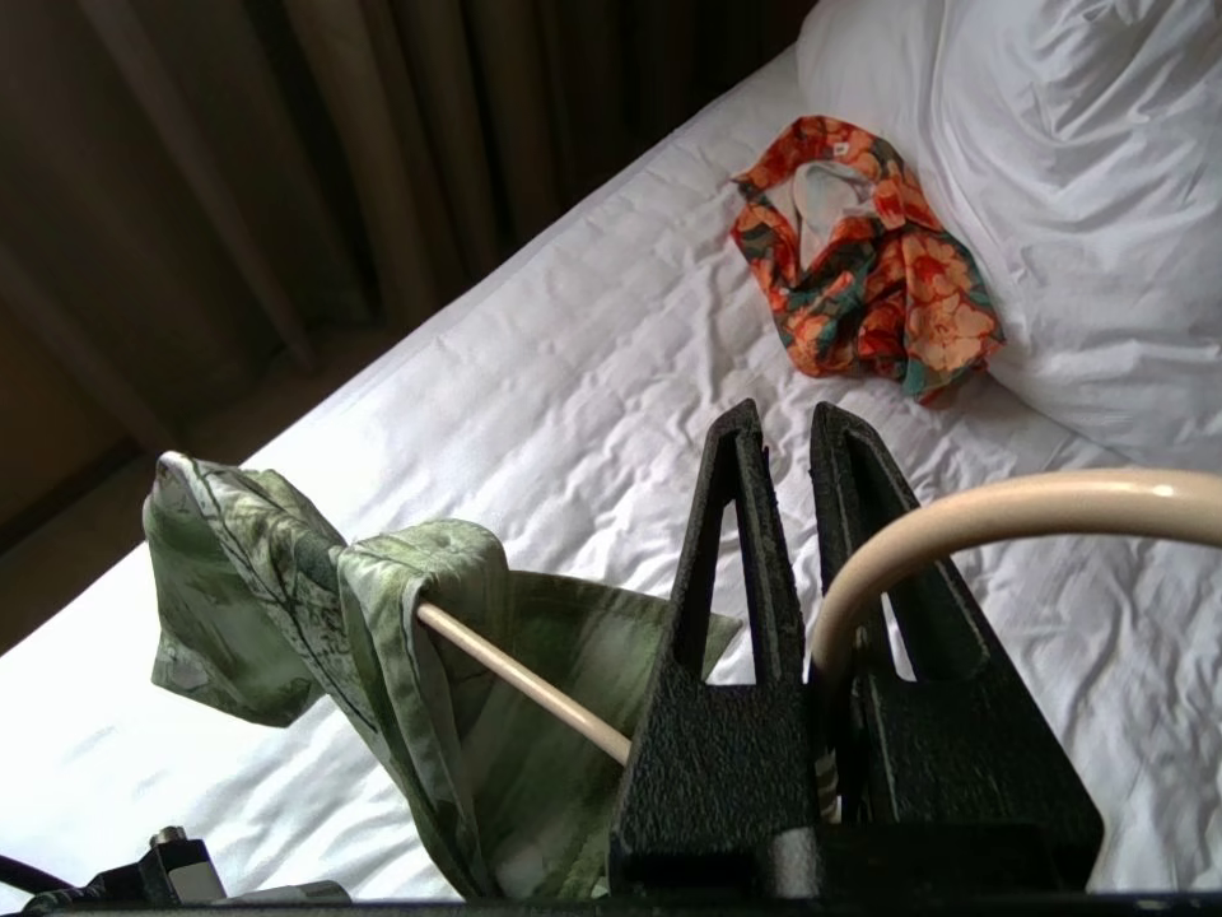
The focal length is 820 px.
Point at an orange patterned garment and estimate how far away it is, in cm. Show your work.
Position in the image: (863, 271)
Edges: (773, 315), (934, 217)
Size in the image = sqrt((934 - 773)**2 + (315 - 217)**2) = 188 px
Actual size ~ 22.3 cm
Distance from the camera = focal length * actual size / size in the image = 820 * 22.3 / 188 = 97.3 cm
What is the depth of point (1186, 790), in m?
0.731
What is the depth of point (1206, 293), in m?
0.813
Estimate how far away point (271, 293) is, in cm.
167.0
